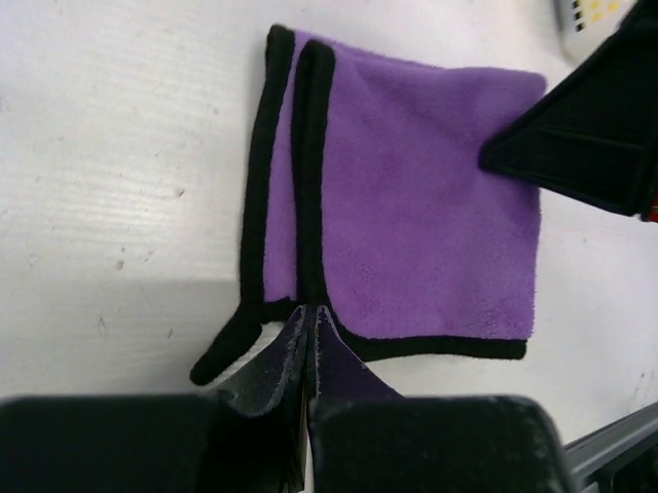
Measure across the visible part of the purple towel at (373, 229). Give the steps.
Real size: about 14.5 cm
Edge pixels: (244, 206), (535, 259)
Apparent size = sqrt((535 - 244)^2 + (259 - 206)^2) = 296 px
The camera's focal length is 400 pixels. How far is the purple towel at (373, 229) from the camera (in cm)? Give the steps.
Distance = focal length * real size / apparent size = 400 * 14.5 / 296 = 19.6 cm
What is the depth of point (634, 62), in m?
0.141
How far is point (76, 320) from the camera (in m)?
0.136
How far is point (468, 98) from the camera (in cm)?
19.6
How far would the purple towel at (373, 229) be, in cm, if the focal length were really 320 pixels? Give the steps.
Distance = focal length * real size / apparent size = 320 * 14.5 / 296 = 15.7 cm
